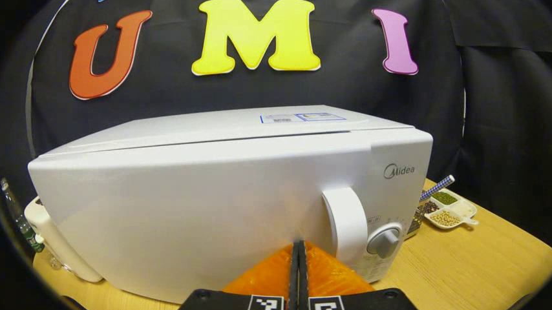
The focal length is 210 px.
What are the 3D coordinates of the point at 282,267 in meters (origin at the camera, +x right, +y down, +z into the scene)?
(0.002, 0.074, 0.105)

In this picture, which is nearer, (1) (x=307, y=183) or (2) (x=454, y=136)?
(1) (x=307, y=183)

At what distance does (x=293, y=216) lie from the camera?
0.126 m

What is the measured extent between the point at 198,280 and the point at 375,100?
0.648 metres

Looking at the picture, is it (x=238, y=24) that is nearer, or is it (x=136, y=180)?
(x=136, y=180)

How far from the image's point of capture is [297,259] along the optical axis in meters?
0.111

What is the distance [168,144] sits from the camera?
120 millimetres

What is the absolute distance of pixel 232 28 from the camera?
45.2cm

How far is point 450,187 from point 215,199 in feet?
2.935

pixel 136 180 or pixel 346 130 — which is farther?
pixel 346 130

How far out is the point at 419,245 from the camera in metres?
0.258

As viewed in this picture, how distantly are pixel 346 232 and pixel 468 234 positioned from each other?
1.201 feet

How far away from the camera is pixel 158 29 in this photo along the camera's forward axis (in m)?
0.393

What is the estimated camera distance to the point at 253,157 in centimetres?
11.0

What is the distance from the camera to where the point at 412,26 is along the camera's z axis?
48.2 centimetres

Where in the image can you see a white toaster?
[53, 236]

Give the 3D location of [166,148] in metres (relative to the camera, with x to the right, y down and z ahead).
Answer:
(-0.066, -0.004, 0.112)

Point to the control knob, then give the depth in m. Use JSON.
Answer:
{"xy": [384, 239], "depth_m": 0.143}

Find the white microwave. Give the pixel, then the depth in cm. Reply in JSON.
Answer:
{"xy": [201, 201], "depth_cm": 11.3}

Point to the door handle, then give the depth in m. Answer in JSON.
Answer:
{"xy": [345, 224], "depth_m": 0.110}

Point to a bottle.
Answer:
(17, 220)

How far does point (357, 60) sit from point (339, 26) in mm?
139
